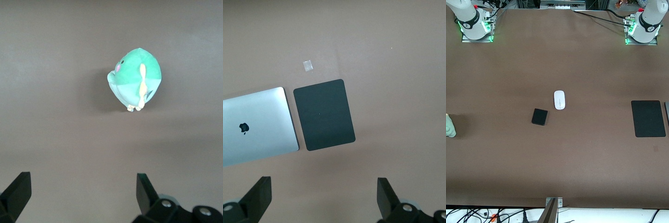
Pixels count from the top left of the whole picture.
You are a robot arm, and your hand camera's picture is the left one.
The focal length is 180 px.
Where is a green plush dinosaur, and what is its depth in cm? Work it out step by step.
Position in the image: (135, 82)
Edges: (119, 62), (153, 95)
Apparent size = sqrt((153 - 119)^2 + (95 - 62)^2) = 47 px
Physical size: about 10.7 cm
Distance = focal length * physical size / apparent size = 180 * 10.7 / 47 = 41.0 cm
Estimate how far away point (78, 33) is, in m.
0.54
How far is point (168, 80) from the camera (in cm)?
54.9
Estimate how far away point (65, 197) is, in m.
0.61
